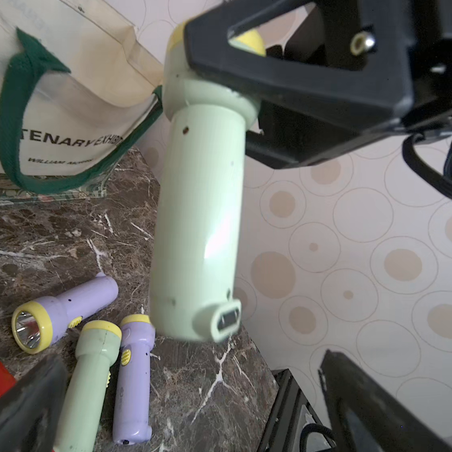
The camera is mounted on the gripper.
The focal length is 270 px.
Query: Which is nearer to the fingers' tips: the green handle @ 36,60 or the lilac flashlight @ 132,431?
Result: the green handle
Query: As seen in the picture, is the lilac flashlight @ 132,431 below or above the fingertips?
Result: below
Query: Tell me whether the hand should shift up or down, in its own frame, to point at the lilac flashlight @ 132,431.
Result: down
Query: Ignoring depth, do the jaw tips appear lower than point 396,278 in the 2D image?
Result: yes
